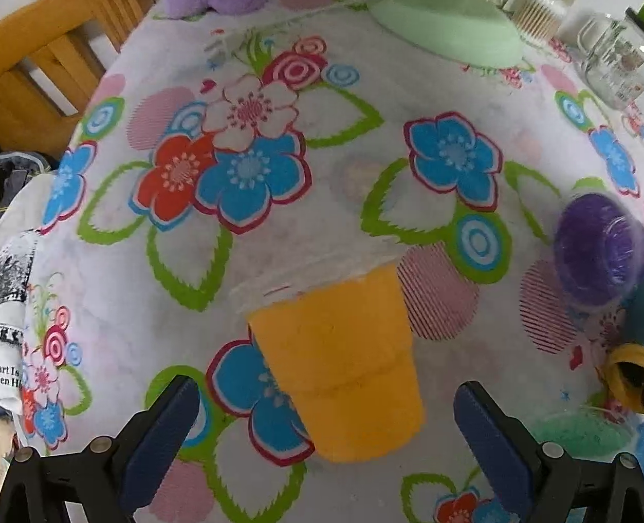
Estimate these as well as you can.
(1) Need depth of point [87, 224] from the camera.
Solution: 184 millimeters
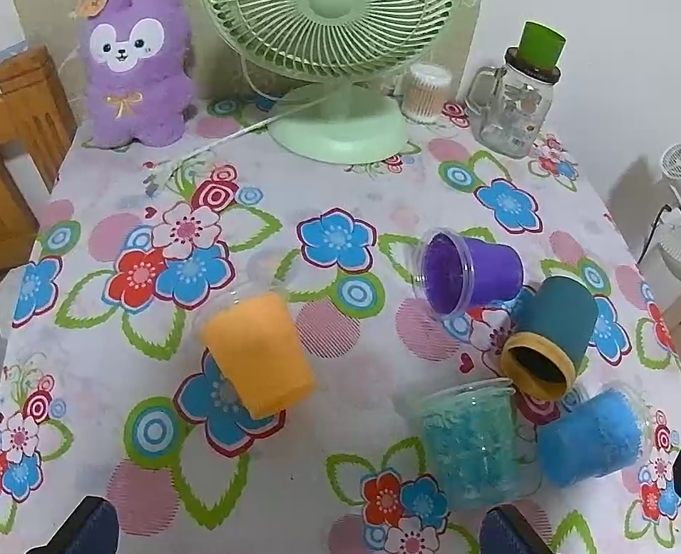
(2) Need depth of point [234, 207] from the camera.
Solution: 440 millimeters
